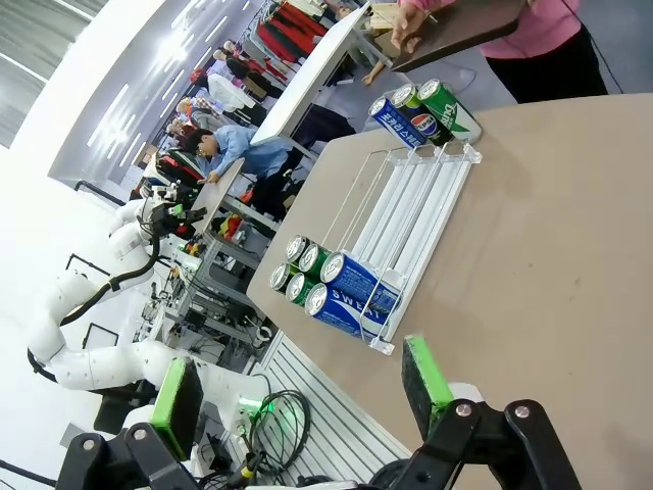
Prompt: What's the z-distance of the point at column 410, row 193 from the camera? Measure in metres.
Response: 0.71 m

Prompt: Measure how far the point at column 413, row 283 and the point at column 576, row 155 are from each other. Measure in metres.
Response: 0.33 m

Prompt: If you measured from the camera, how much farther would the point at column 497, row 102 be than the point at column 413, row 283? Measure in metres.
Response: 1.37 m

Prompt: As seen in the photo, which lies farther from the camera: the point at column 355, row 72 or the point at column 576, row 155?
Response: the point at column 355, row 72

